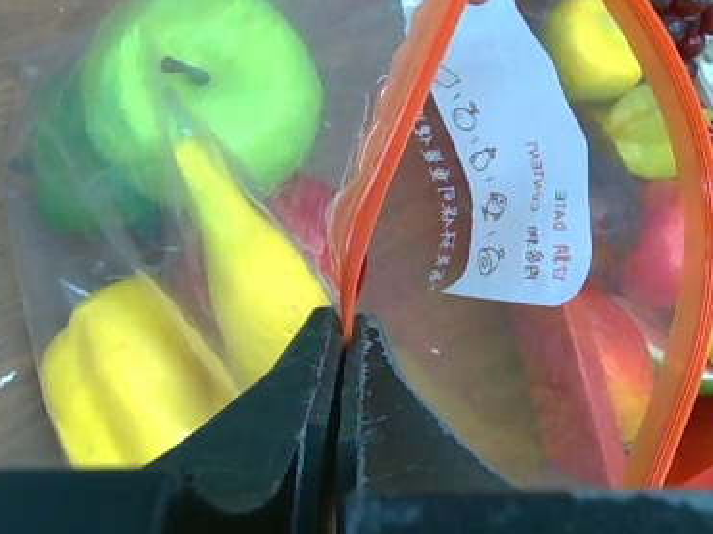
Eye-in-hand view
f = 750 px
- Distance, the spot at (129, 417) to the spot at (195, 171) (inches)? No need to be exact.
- approximately 4 inches
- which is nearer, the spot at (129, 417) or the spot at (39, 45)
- the spot at (129, 417)
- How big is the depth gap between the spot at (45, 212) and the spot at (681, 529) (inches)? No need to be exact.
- approximately 12 inches
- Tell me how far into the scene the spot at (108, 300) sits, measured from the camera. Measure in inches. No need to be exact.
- approximately 12 inches
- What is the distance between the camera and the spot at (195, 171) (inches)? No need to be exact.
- approximately 9 inches
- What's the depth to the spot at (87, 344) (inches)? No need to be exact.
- approximately 12 inches
